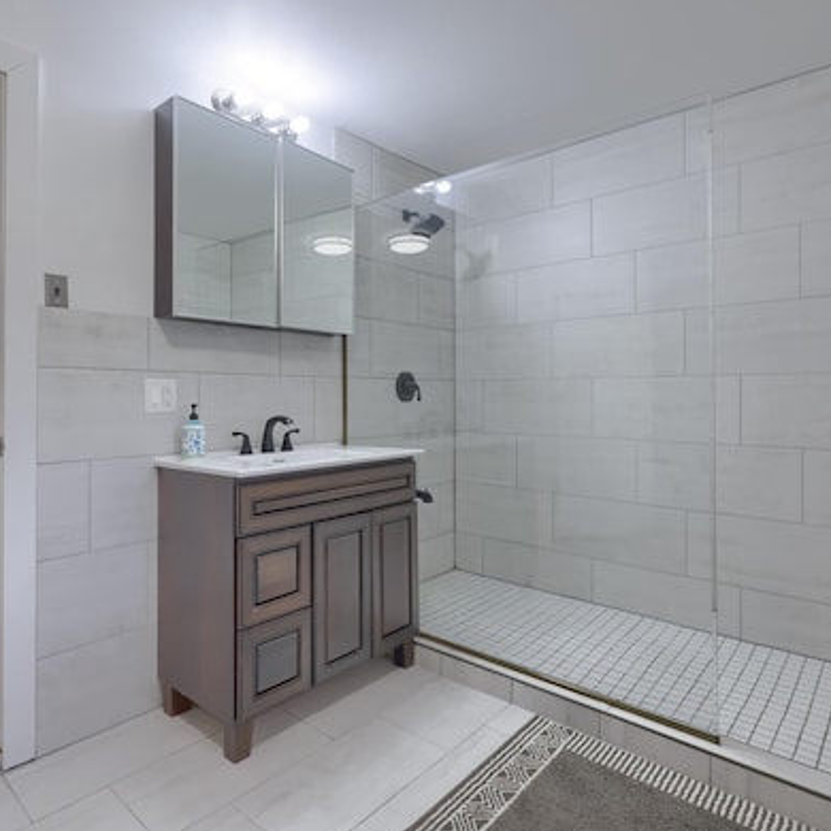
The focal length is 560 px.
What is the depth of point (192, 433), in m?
2.080
